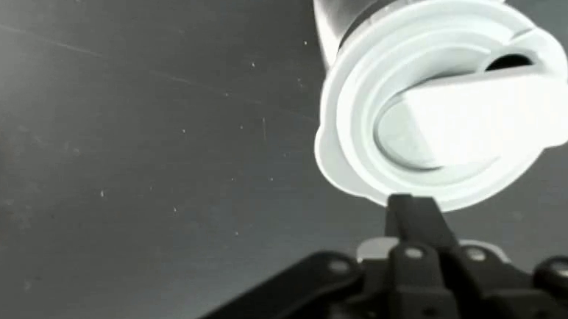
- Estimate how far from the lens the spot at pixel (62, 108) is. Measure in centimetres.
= 46.4
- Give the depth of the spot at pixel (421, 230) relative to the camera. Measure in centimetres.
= 14.1
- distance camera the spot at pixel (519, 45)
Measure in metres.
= 0.191
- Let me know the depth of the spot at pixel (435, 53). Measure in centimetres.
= 19.5
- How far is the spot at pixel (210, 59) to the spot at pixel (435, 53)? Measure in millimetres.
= 274
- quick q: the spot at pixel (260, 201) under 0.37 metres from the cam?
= no
